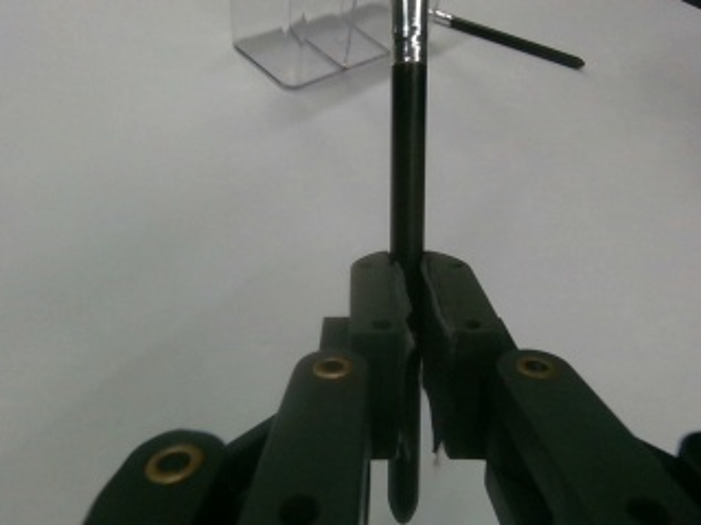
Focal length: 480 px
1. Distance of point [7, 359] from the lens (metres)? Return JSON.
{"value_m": 0.16}
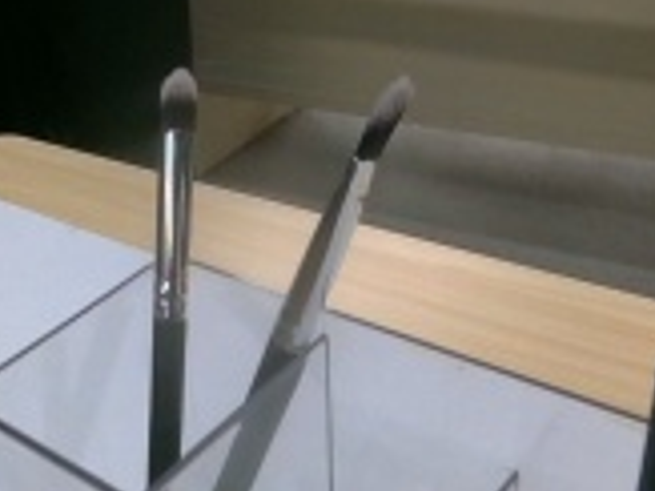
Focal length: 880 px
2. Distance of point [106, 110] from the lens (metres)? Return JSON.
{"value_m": 1.20}
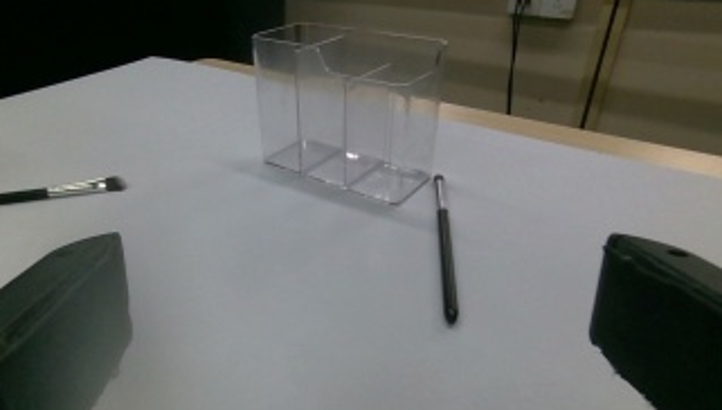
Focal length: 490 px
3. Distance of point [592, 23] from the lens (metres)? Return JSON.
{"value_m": 1.37}
